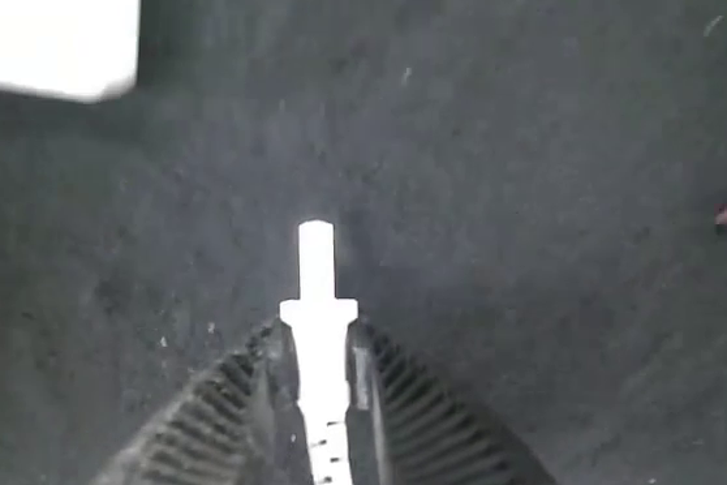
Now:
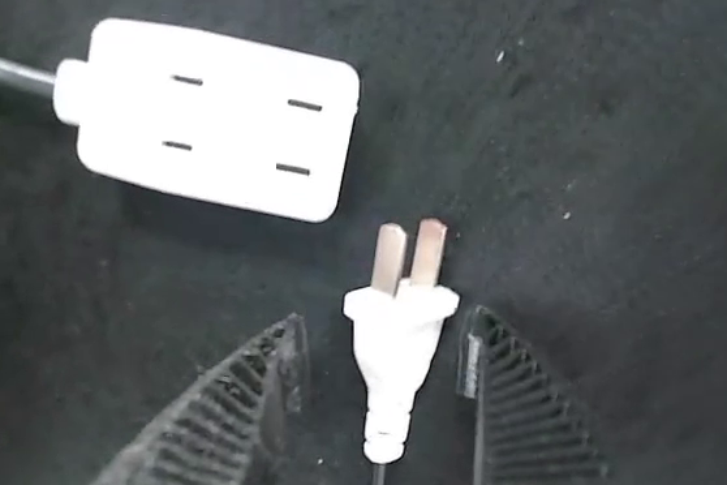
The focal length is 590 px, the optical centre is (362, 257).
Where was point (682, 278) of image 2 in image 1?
[548, 139]
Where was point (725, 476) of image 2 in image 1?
[587, 345]
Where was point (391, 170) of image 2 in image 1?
[210, 15]
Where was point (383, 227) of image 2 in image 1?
moved
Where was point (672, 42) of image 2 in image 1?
out of view
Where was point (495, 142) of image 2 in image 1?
out of view
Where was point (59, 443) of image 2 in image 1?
out of view
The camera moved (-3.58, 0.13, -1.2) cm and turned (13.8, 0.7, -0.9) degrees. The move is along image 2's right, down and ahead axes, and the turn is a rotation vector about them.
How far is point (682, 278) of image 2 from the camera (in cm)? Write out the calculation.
In image 1: (548, 139)
Lens distortion: small
Without the rotation = (548, 139) rotated by (-13.8, -0.7, 0.9) degrees = (538, 286)
Parallax in x = 538 - 682 = -144 px
Pixels from centre = 538 - 362 = 176 px
Depth = (focal length * move right - pixels from centre * move ahead) / parallax = (590 * (-3.58) - 176 * (-1.2)) / (-144) = (-2112.2 - (-211.2)) / (-144) = -1901 / (-144) = 13.2 cm
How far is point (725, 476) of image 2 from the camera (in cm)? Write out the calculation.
In image 1: (587, 345)
Lens distortion: small
Without the rotation = (587, 345) rotated by (-13.8, -0.7, 0.9) degrees = (591, 502)
Parallax in x = 591 - 725 = -134 px
Pixels from centre = 591 - 362 = 229 px
Depth = (focal length * move right - pixels from centre * move ahead) / parallax = (590 * (-3.58) - 229 * (-1.2)) / (-134) = (-2112.2 - (-274.8)) / (-134) = -1837.4 / (-134) = 13.7 cm
